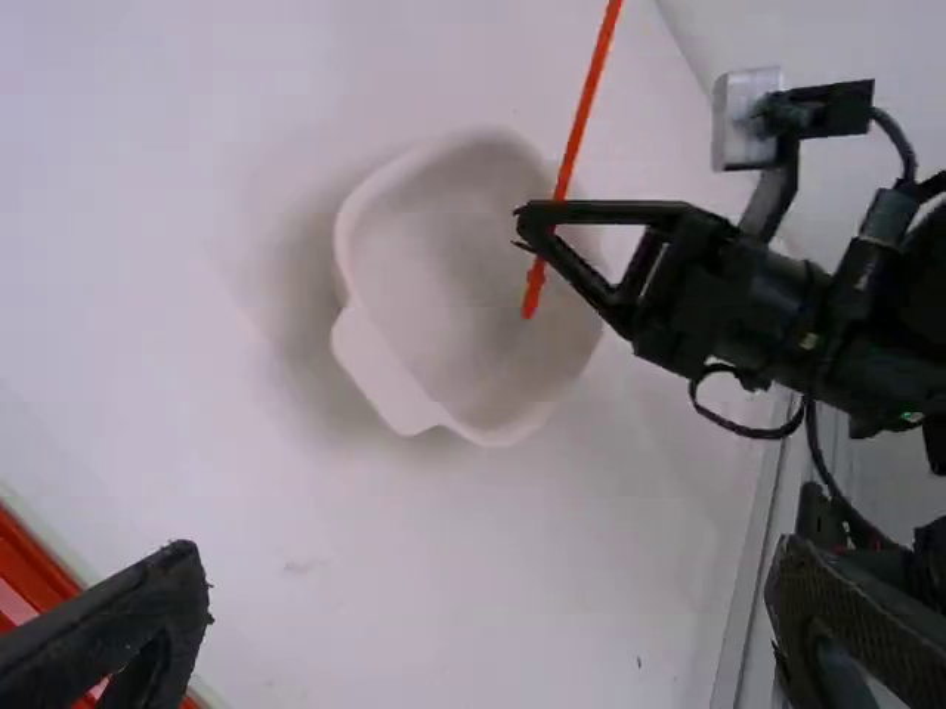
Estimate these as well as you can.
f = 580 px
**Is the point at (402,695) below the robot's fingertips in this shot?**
Yes.

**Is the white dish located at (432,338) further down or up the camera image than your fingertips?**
The white dish located at (432,338) is further up in the camera image.

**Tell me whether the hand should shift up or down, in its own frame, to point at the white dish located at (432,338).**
It's down.

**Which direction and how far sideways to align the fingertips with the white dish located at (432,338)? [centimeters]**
It's 2.9 centimeters left.

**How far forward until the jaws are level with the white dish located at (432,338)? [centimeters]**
21.5 centimeters more.

